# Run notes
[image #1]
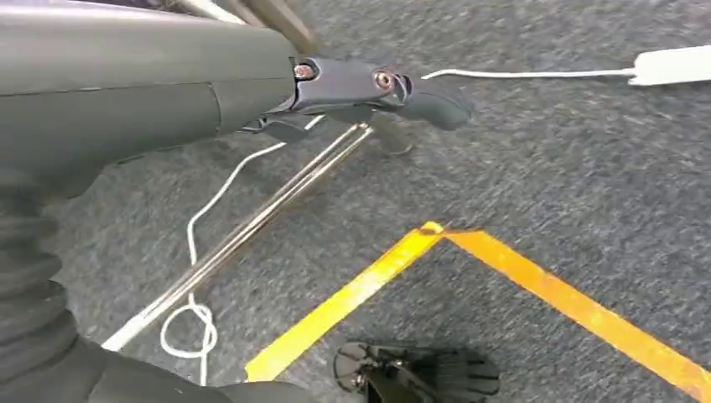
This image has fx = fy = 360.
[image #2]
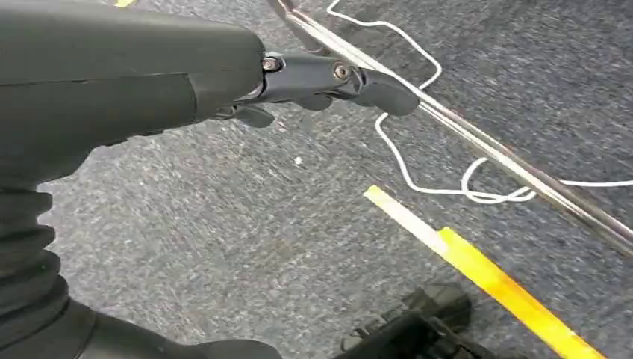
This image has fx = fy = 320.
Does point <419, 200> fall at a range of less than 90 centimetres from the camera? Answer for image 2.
yes

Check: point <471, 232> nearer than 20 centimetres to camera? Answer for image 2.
no

